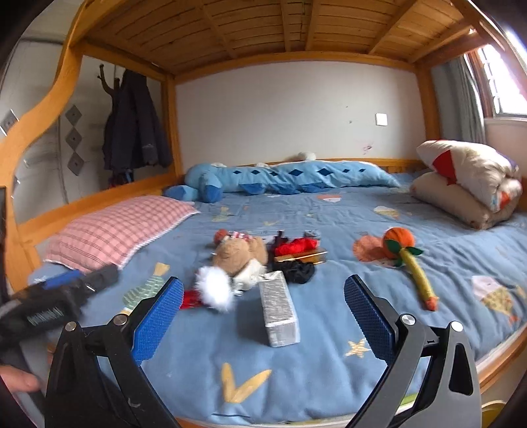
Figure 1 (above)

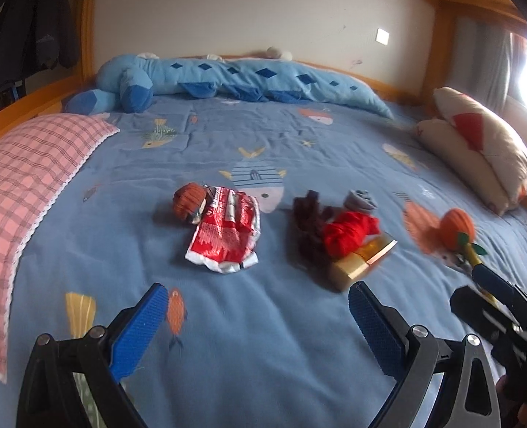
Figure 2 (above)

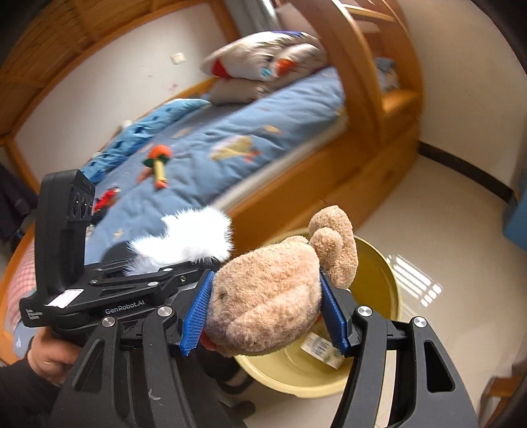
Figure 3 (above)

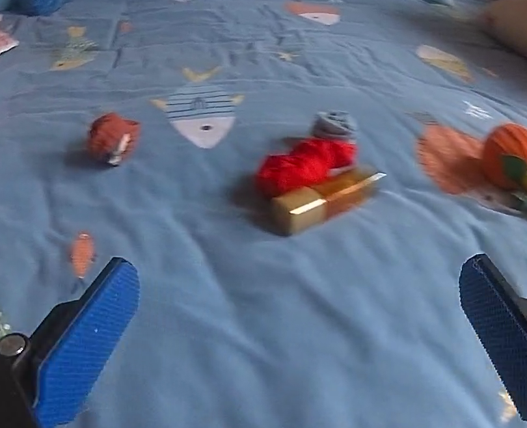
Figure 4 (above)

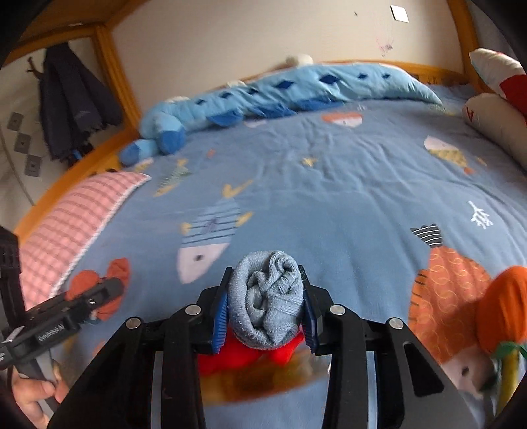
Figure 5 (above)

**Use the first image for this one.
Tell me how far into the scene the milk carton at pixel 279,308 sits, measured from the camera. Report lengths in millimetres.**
Approx. 242 mm

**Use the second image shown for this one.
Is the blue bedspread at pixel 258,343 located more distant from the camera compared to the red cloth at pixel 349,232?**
Nope

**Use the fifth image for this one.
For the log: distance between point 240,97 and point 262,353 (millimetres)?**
Approx. 847 mm

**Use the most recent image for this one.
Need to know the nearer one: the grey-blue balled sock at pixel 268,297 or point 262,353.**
The grey-blue balled sock at pixel 268,297

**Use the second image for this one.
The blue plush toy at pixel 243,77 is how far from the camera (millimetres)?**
Approx. 792 mm

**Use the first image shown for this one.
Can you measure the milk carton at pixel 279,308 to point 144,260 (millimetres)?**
Approx. 419 mm

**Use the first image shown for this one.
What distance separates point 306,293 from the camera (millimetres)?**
Approx. 332 mm

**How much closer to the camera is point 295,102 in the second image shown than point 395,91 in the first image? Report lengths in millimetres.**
208 mm

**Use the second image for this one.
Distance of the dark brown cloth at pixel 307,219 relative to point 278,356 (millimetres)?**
Approx. 174 mm

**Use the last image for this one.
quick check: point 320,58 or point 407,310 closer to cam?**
Point 407,310

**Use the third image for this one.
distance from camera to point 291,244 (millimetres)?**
Approx. 109 mm

